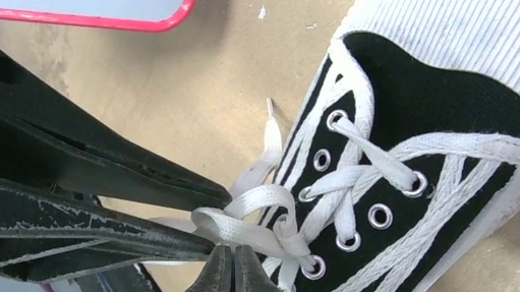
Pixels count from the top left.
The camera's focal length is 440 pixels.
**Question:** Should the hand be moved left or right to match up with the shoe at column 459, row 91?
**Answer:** Confirmed: right.

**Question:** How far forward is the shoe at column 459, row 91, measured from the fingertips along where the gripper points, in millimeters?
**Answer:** Around 30 millimeters to go.

